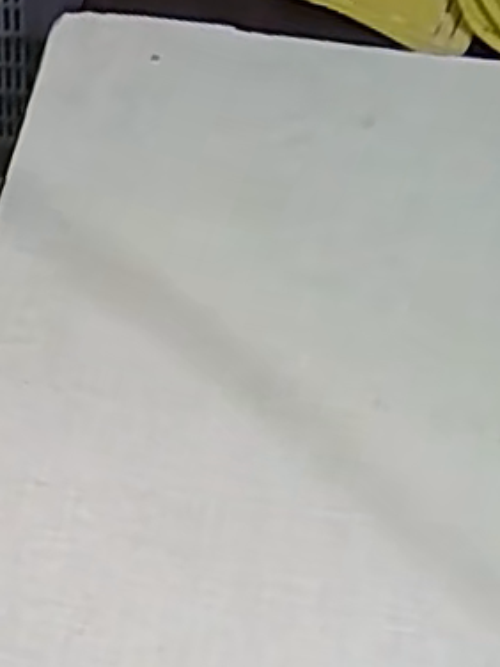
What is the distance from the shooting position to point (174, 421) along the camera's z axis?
28.9 cm

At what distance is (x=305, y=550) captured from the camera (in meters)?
0.269

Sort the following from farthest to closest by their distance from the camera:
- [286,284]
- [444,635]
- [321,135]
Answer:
[321,135]
[286,284]
[444,635]

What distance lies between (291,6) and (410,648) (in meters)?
0.279

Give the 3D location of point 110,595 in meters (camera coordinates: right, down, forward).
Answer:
(-0.036, 0.068, 0.252)

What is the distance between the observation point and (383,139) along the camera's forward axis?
38.6 cm

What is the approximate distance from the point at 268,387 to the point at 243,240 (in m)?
0.063

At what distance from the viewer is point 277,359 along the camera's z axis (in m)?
0.313

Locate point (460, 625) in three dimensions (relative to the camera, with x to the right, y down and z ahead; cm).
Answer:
(5.4, 7.7, 26.6)

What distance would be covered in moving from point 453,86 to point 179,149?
12.0cm

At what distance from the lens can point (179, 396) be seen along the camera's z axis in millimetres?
295

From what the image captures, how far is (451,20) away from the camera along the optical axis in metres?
0.443

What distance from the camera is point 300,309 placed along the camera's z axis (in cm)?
32.8

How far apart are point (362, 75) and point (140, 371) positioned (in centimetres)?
17.6

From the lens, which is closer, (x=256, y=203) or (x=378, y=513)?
(x=378, y=513)

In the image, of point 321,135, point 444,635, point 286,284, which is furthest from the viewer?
point 321,135

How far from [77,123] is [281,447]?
156 millimetres

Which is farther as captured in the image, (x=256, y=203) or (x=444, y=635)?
(x=256, y=203)

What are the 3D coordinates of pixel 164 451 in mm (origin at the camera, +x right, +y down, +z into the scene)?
(-25, 34, 282)

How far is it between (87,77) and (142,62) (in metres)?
0.024

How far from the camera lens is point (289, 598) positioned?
0.260 meters

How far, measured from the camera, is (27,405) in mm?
285
